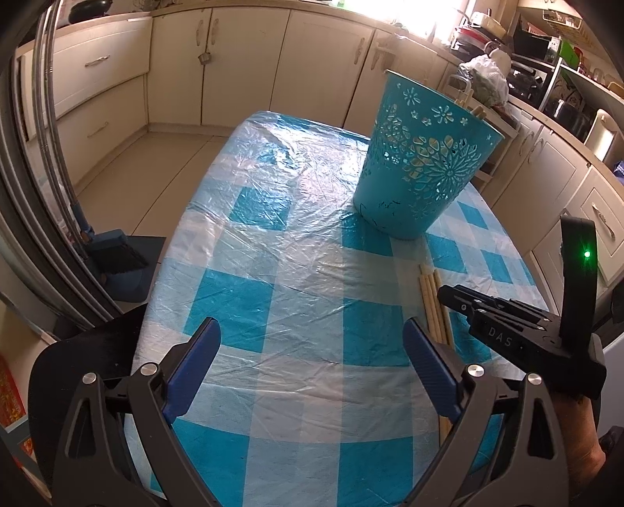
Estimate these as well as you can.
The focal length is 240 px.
Weighing the spot at <515, 251> against the spot at <229, 414> for camera distance, the nearer is the spot at <229, 414>.
Given the spot at <385, 407> and the spot at <179, 261>, the farther one from the lens is the spot at <179, 261>.
Seen from the camera, the spot at <475, 160> lies at a depth of 0.165 meters.
Comparing the spot at <457, 145> and the spot at <382, 155>, the more distant object is the spot at <382, 155>.
A straight line from the spot at <229, 414> to the spot at <179, 261> would be 0.121 meters long.
